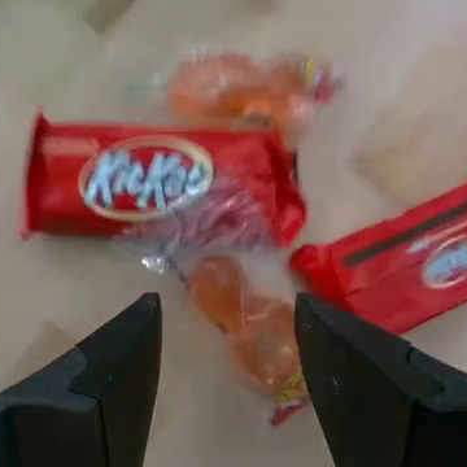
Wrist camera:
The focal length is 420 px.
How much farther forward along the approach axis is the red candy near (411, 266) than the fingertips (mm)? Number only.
14
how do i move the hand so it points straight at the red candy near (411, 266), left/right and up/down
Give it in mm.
53 right, 6 up
